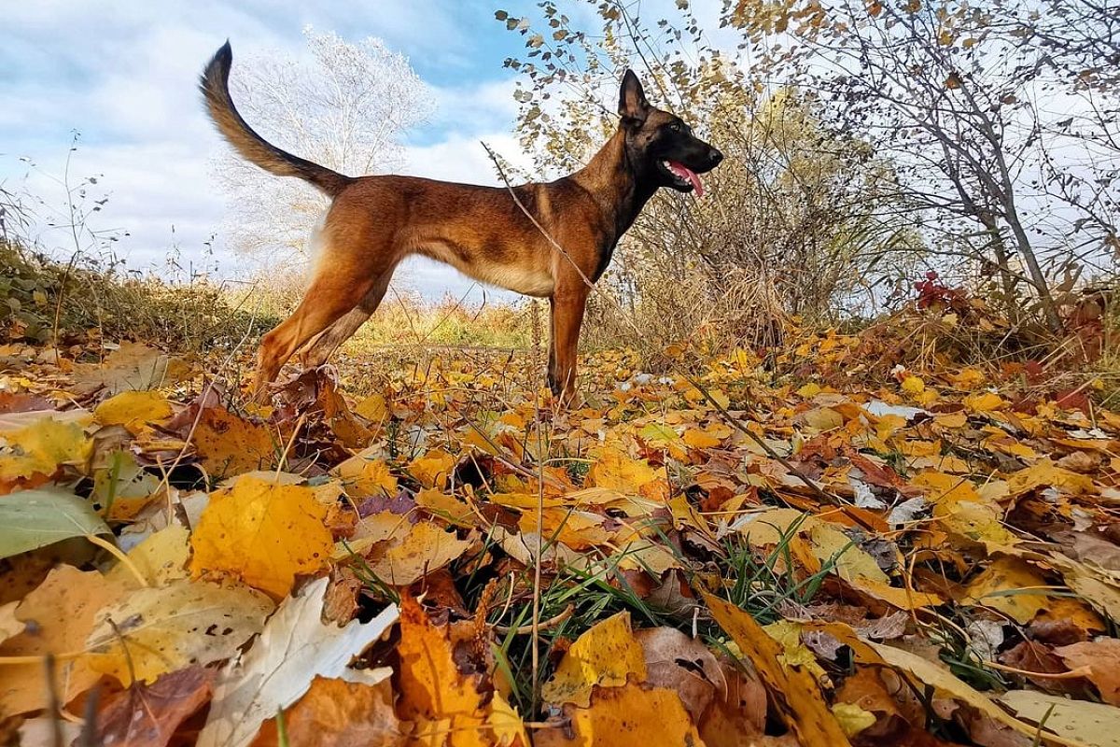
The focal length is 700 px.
From the lens, pixel column 10, row 471 is about 0.4 m away.
From the lens, the belgian malinois dog at column 469, row 226 is about 1.3 m away.
From the lens, pixel column 245, row 449 is about 0.4 m away.
